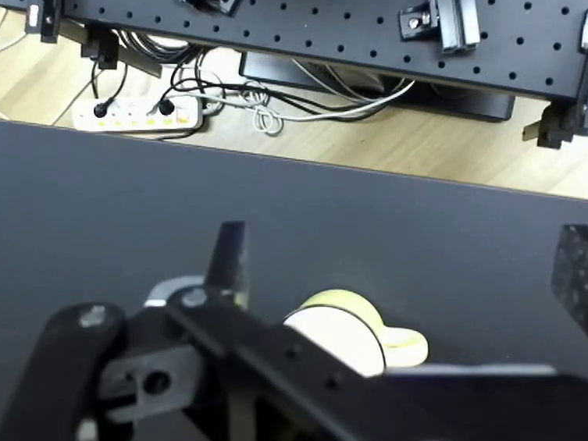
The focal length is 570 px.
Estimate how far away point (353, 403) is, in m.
0.080
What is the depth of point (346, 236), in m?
0.534
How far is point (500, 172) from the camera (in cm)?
122.8
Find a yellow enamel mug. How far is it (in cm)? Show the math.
Location: (338, 320)
Edge pixels: (306, 300), (410, 366)
Size in the image = sqrt((410 - 306)^2 + (366 - 300)^2) = 123 px
Real size: about 9.6 cm
Distance from the camera = focal length * real size / size in the image = 570 * 9.6 / 123 = 44.5 cm
